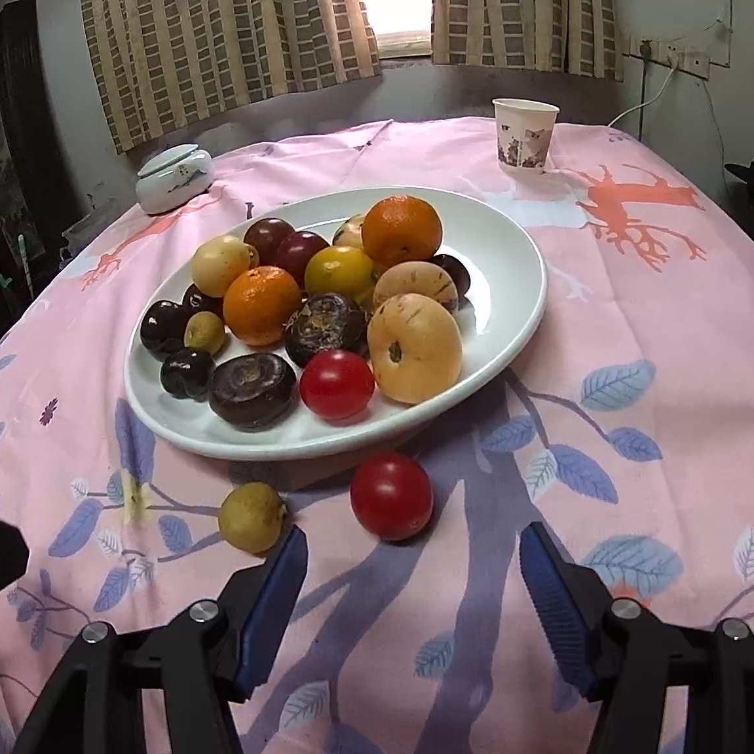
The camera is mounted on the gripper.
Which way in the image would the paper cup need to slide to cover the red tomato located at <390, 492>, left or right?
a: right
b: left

b

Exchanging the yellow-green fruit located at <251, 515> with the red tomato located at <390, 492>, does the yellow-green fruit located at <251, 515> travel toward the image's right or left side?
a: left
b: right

b

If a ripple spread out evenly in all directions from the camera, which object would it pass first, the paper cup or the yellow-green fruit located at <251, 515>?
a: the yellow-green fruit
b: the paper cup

a

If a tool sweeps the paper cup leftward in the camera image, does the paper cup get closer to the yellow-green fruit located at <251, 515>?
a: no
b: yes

b

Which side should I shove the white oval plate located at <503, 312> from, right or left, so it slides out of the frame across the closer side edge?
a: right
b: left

b

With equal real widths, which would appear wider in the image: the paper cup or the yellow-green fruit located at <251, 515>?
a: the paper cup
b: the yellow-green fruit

b

